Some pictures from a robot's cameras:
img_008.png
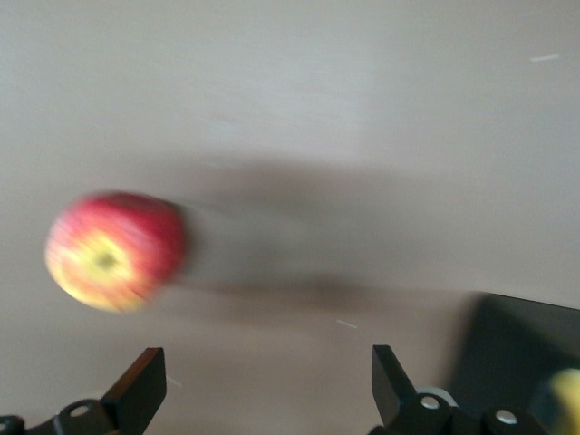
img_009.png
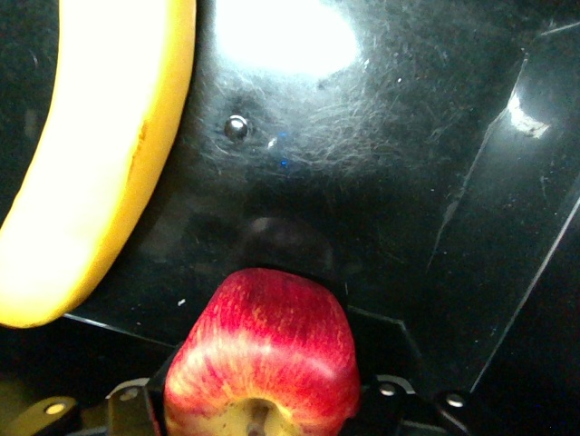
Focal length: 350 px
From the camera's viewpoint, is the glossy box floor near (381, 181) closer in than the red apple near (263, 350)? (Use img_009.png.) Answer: No
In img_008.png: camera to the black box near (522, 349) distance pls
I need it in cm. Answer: 20.4 cm
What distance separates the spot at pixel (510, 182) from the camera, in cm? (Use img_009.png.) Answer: 14.9 cm
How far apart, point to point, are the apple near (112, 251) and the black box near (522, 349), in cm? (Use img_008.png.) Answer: 24.1 cm
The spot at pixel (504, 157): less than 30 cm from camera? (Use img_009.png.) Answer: Yes
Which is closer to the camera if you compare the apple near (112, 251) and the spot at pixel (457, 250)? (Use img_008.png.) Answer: The apple near (112, 251)
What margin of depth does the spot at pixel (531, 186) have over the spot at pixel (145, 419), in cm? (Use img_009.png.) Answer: 5.6 cm
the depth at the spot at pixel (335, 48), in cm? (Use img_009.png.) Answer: 13.4 cm
